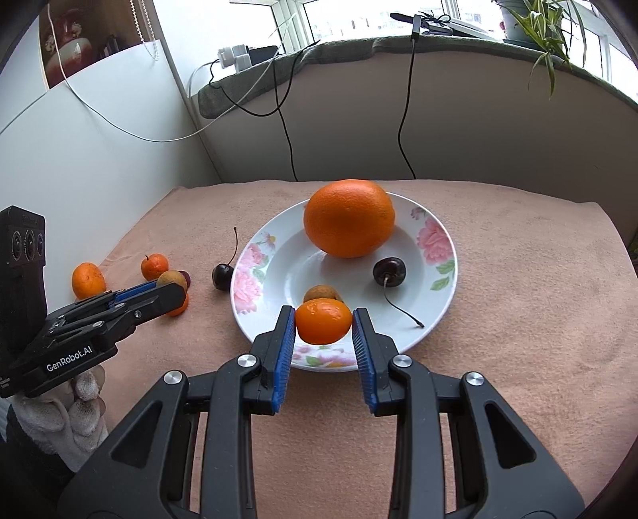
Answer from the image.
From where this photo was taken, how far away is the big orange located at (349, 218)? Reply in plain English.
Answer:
The big orange located at (349, 218) appears at a camera distance of 17.8 cm.
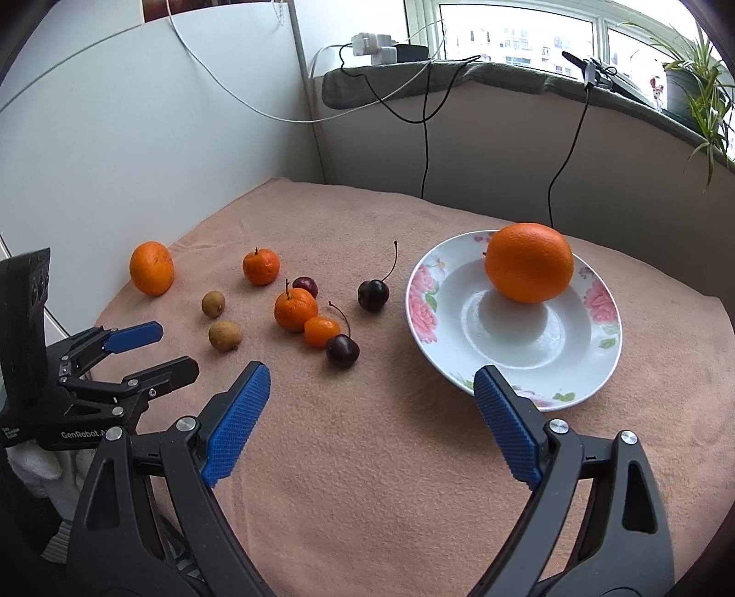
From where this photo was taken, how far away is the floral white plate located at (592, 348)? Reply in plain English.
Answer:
The floral white plate located at (592, 348) appears at a camera distance of 15.9 cm.
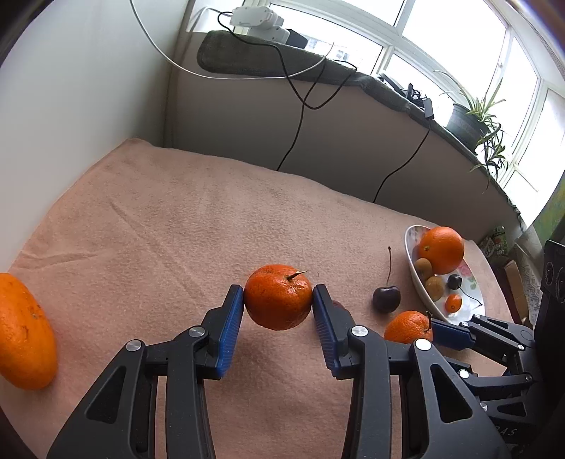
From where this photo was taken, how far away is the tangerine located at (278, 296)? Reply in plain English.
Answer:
The tangerine located at (278, 296) appears at a camera distance of 10.8 cm.
